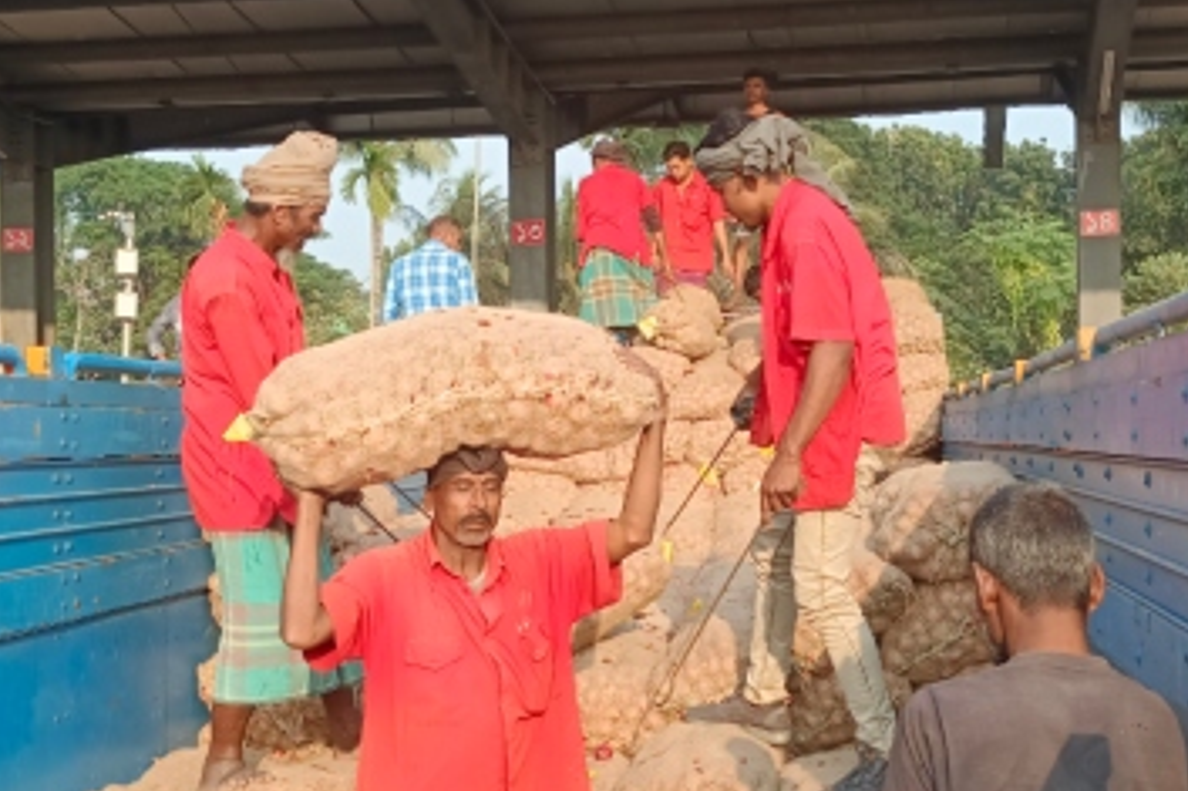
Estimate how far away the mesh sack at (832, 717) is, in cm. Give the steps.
Edge pixels: (790, 693), (911, 693)
Actual size ≈ 32.8 cm
Size in pixels = 911 - 790 = 121 px
Focal length ≈ 1470 px
Depth = focal length · actual size / size in pixels = 1470 · 32.8 / 121 = 398.5 cm
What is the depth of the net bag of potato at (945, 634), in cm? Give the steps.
Edge pixels: (882, 658), (986, 624)
Actual size ≈ 30.9 cm
Size in pixels = √((986 - 882)² + (658 - 624)²) = 109 px
Depth = focal length · actual size / size in pixels = 1470 · 30.9 / 109 = 416.7 cm
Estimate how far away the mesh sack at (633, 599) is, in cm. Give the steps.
Edge pixels: (572, 639), (669, 559)
Actual size ≈ 38.2 cm
Size in pixels = √((669 - 572)² + (639 - 559)²) = 126 px
Depth = focal length · actual size / size in pixels = 1470 · 38.2 / 126 = 445.7 cm
